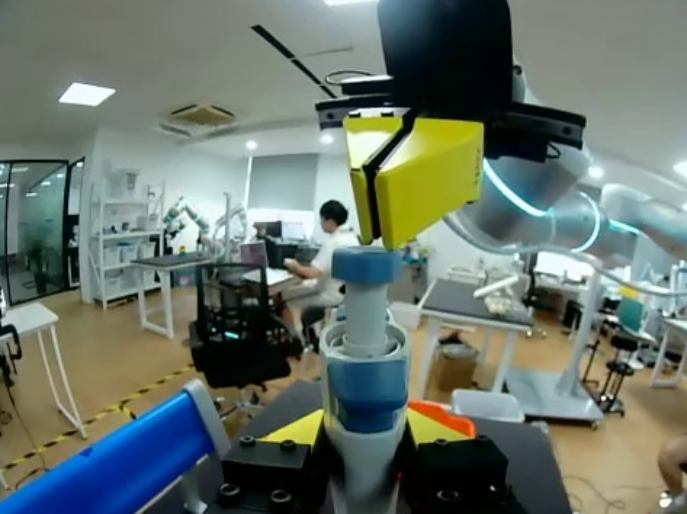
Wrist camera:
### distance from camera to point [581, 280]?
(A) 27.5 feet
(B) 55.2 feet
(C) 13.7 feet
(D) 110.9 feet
(C)

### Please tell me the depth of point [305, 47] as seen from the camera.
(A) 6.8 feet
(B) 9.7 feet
(A)

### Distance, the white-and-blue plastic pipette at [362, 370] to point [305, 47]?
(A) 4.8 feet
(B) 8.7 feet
(B)

